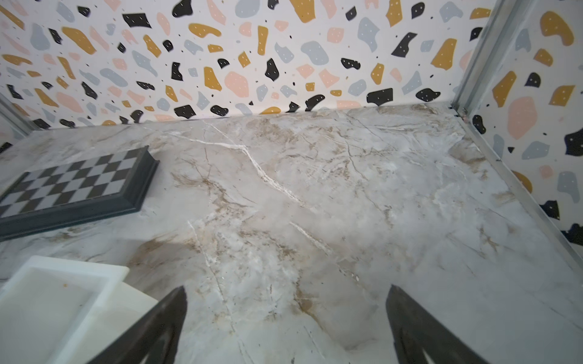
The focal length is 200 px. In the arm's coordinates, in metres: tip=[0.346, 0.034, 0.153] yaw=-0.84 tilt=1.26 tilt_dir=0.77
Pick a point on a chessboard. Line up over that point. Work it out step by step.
Chessboard: pixel (72, 186)
Going straight down, the gripper lands at: (304, 349)
Gap right in the image ~ -0.377 m
Gap up in the image ~ 0.212 m
Image right, in the arm's axes = (cos(yaw), sin(yaw)) = (cos(-0.84), sin(-0.84)) = (0.667, -0.745)
Image up, in the arm's axes = (-sin(yaw), cos(yaw)) = (0.745, 0.667)
Move = gap right * image right + gap up * image up = -0.377 * (0.667, -0.745) + 0.212 * (0.745, 0.667) = (-0.094, 0.422) m
New position = tip + move = (0.346, 0.034) + (-0.094, 0.422) = (0.252, 0.456) m
Distance to move = sqrt((-0.094)**2 + 0.422**2) = 0.432 m
Lined up before the move (within 0.02 m)? 0.432 >= 0.02, so no
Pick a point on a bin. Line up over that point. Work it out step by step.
Bin: pixel (75, 267)
Going straight down, the gripper lands at: (304, 349)
Gap right in the image ~ -0.212 m
Gap up in the image ~ 0.054 m
Image right, in the arm's axes = (cos(yaw), sin(yaw)) = (cos(-0.84), sin(-0.84)) = (0.667, -0.745)
Image up, in the arm's axes = (-sin(yaw), cos(yaw)) = (0.745, 0.667)
Move = gap right * image right + gap up * image up = -0.212 * (0.667, -0.745) + 0.054 * (0.745, 0.667) = (-0.101, 0.194) m
New position = tip + move = (0.346, 0.034) + (-0.101, 0.194) = (0.245, 0.228) m
Distance to move = sqrt((-0.101)**2 + 0.194**2) = 0.219 m
Lined up before the move (within 0.02 m)? 0.219 >= 0.02, so no
